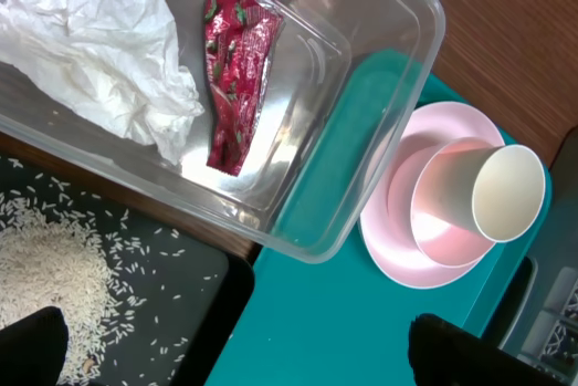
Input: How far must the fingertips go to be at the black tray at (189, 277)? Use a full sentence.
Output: Right now, the black tray at (189, 277) is 0.225 m from the gripper tips.
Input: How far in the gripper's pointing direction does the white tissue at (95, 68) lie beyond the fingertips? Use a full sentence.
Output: In the pointing direction, the distance still to close between the jaws and the white tissue at (95, 68) is 0.180 m.
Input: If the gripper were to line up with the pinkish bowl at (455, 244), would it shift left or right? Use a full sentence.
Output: Measured against the claw, the pinkish bowl at (455, 244) lies right.
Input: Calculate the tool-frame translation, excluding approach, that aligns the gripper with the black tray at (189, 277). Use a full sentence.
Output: To line the gripper up with the black tray at (189, 277) in its own frame, it should move 0.044 m to the left and 0.126 m down.
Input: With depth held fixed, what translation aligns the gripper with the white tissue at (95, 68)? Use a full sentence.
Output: You point straight at the white tissue at (95, 68) after moving 0.096 m to the left and 0.047 m up.
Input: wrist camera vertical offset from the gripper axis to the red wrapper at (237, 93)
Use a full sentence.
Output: The TCP, moving up or down in the tool frame to center on the red wrapper at (237, 93), needs to go 0.027 m up.
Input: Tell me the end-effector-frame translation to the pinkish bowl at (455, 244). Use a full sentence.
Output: The TCP reaches the pinkish bowl at (455, 244) after a tool-frame translation of 0.228 m to the right, 0.137 m down and 0.248 m forward.
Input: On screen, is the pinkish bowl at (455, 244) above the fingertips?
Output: Yes.
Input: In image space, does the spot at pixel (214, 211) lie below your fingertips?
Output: No.
